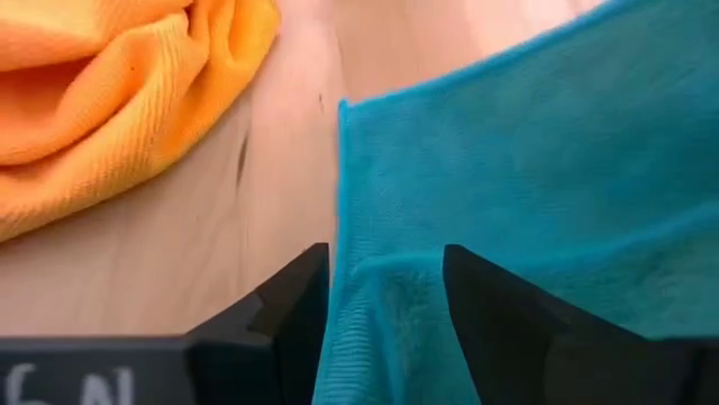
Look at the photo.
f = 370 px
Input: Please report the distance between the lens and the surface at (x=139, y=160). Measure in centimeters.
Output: 13.8 cm
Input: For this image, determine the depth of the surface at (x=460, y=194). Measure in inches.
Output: 6.6 in
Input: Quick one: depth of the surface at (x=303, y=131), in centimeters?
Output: 17.7 cm
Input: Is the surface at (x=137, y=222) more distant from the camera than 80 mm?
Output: yes
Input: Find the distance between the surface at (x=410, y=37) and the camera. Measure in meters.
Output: 0.227 m
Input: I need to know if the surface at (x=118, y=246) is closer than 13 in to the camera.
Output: yes
